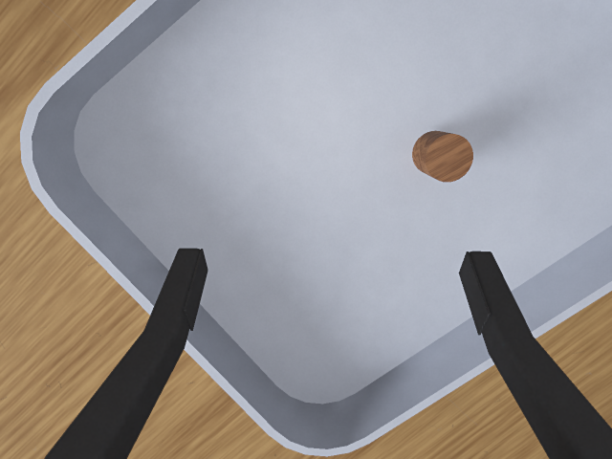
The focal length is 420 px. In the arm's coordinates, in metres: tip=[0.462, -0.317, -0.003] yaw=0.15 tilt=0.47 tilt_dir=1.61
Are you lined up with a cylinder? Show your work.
Cylinder: pixel (443, 155)
Spot straight below the gripper: (316, 197)
Error right in the image ≈ 0.058 m
Error up in the image ≈ 0.026 m
Image right, in the arm's axes = (cos(yaw), sin(yaw)) = (cos(0.15), sin(0.15)) = (0.989, 0.149)
Image up, in the arm's axes = (-sin(yaw), cos(yaw)) = (-0.149, 0.989)
Move = error right · image right + error up · image up = 0.058 · (0.989, 0.149) + 0.026 · (-0.149, 0.989) = (0.053, 0.034) m
New position = tip + move = (0.462, -0.317) + (0.053, 0.034) = (0.515, -0.283) m
Length of the move = √(0.053² + 0.034²) = 0.063 m
Lined up (within 0.02 m)? 0.063 ≥ 0.02, so no
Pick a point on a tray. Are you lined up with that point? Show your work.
Tray: pixel (337, 186)
Spot straight below the gripper: (316, 197)
Error right in the image ≈ 0.011 m
Error up in the image ≈ 0.005 m
Image right, in the arm's axes = (cos(yaw), sin(yaw)) = (cos(0.15), sin(0.15)) = (0.989, 0.149)
Image up, in the arm's axes = (-sin(yaw), cos(yaw)) = (-0.149, 0.989)
Move = error right · image right + error up · image up = 0.011 · (0.989, 0.149) + 0.005 · (-0.149, 0.989) = (0.010, 0.007) m
New position = tip + move = (0.462, -0.317) + (0.010, 0.007) = (0.472, -0.310) m
Length of the move = √(0.010² + 0.007²) = 0.012 m
Lined up (within 0.02 m)? 0.012 < 0.02, so yes
